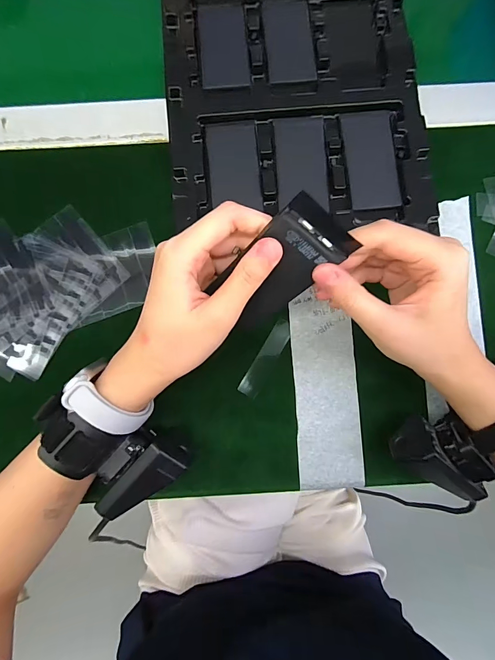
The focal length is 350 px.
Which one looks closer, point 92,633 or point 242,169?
point 242,169

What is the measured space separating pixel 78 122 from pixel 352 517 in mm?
558

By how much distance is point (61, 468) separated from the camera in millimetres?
224

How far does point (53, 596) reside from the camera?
650 millimetres

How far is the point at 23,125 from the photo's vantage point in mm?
323

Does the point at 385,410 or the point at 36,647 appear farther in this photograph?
the point at 36,647

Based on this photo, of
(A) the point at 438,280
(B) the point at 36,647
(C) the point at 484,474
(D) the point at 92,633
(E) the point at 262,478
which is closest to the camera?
(A) the point at 438,280

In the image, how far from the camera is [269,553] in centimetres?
46.0

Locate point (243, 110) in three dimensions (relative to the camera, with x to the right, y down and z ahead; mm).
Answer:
(-4, -195, 309)

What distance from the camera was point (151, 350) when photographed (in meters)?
0.210

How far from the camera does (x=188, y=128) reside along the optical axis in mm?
308

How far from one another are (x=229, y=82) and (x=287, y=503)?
1.517ft

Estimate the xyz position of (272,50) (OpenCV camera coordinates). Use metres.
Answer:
(0.023, -0.256, 0.316)

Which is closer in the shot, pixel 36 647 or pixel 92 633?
pixel 36 647

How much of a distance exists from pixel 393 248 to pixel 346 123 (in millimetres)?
183

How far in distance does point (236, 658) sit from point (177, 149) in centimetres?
43.1

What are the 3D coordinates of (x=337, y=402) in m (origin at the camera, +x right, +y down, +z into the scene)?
(0.074, 0.059, 0.290)

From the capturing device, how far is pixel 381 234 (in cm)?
18.7

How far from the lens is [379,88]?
1.013 ft

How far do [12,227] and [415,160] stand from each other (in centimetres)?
35.7

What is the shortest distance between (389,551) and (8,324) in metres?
0.832

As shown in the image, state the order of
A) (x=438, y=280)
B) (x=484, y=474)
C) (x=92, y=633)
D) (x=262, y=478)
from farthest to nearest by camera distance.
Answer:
(x=92, y=633)
(x=262, y=478)
(x=484, y=474)
(x=438, y=280)

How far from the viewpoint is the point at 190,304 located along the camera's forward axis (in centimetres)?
20.4
